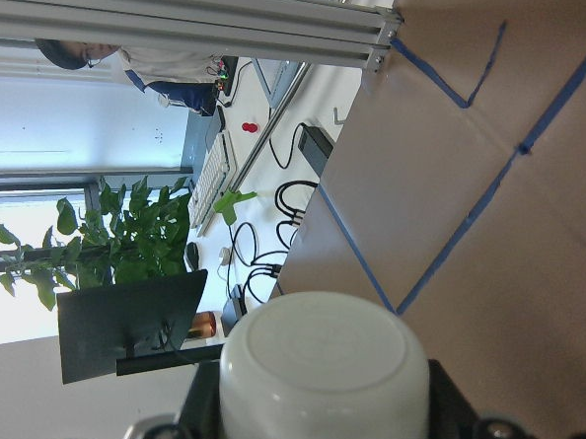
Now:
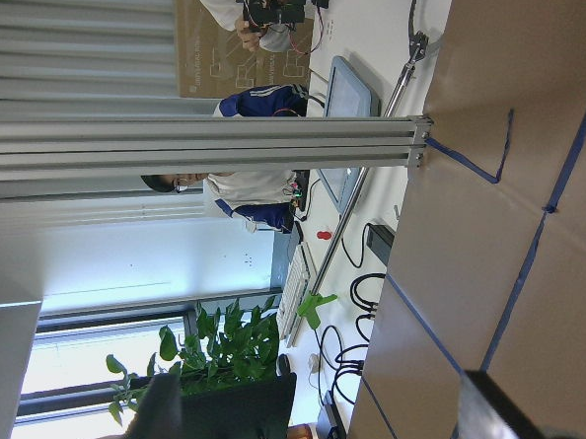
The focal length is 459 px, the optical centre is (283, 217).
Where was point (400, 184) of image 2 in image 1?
[344, 85]
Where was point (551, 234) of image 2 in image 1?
[517, 177]
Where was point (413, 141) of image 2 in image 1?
[377, 40]
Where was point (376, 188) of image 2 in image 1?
[316, 85]
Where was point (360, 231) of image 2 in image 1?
[291, 129]
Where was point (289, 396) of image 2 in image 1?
[198, 292]
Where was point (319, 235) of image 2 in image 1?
[244, 126]
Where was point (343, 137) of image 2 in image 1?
[299, 23]
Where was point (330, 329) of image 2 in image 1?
[246, 225]
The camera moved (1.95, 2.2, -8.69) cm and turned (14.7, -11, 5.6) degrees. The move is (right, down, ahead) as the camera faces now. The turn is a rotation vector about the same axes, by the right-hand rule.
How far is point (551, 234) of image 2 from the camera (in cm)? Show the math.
Same point in image 1: (517, 177)
Lens distortion: small
With the camera's turn undone = (517, 177) rotated by (-14.7, 11, -5.6) degrees = (643, 268)
Parallax in x = 643 − 551 = 92 px
Pixels from centre = 643 − 283 = 360 px
Depth = (focal length × move right − pixels from centre × move ahead) / parallax = (459 × 1.95 − 360 × (-8.69)) / 92 = (895.05 − (-3128.4)) / 92 = 4023.45 / 92 = 43.7 cm
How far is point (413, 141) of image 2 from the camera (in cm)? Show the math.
Same point in image 1: (377, 40)
Lens distortion: small
With the camera's turn undone = (377, 40) rotated by (-14.7, 11, -5.6) degrees = (452, 148)
Parallax in x = 452 − 413 = 39 px
Pixels from centre = 452 − 283 = 169 px
Depth = (focal length × move right − pixels from centre × move ahead) / parallax = (459 × 1.95 − 169 × (-8.69)) / 39 = (895.05 − (-1468.61)) / 39 = 2363.66 / 39 = 60.6 cm
